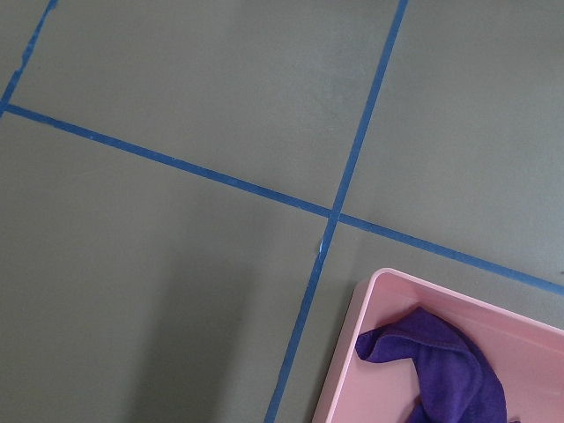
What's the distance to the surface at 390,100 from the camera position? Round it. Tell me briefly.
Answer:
In this image, the depth of the surface at 390,100 is roughly 48 centimetres.
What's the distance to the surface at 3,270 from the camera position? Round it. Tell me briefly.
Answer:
In this image, the depth of the surface at 3,270 is roughly 43 centimetres.
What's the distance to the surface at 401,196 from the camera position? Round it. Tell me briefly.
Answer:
In this image, the depth of the surface at 401,196 is roughly 46 centimetres.
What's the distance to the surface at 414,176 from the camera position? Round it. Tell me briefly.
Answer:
In this image, the depth of the surface at 414,176 is roughly 46 centimetres.
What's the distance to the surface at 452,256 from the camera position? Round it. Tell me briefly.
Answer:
In this image, the depth of the surface at 452,256 is roughly 45 centimetres.
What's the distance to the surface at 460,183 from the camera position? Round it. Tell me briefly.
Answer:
In this image, the depth of the surface at 460,183 is roughly 46 centimetres.
